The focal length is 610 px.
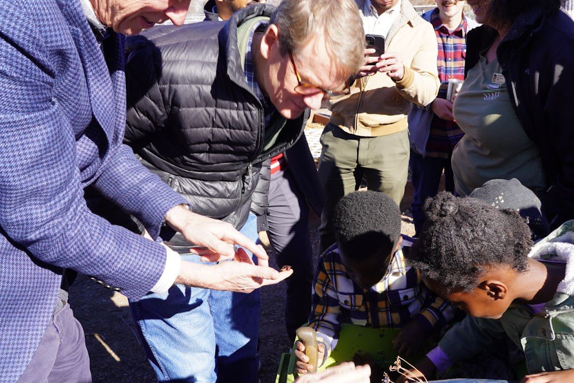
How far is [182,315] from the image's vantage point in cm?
233

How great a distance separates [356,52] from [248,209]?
866 millimetres

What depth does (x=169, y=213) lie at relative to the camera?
80.2 inches

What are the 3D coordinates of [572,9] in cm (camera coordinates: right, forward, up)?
(159, 328, 101)

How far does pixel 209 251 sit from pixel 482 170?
1179 mm

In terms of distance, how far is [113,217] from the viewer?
2.23 metres

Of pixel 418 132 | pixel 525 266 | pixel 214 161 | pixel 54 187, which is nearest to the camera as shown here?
pixel 54 187

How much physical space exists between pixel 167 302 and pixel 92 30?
110 cm

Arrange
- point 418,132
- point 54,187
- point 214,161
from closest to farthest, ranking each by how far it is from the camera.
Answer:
point 54,187
point 214,161
point 418,132

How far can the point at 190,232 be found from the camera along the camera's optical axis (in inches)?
80.1

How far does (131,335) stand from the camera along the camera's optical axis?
153 inches

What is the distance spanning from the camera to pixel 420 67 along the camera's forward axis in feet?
12.3

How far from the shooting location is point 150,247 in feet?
5.57

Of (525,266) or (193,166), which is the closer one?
(525,266)

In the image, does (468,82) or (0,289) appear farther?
(468,82)

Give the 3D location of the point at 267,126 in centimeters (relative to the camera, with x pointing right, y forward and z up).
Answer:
(-7, 230, 25)

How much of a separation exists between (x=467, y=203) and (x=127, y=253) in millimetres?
1037

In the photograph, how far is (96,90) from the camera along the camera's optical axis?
160cm

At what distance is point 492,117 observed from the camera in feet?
7.72

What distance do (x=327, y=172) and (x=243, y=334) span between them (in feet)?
4.82

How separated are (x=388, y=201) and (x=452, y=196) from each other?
2.33 feet

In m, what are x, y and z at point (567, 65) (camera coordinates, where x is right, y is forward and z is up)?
(1.01, 2.12, 0.45)

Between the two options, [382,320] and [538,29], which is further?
[382,320]
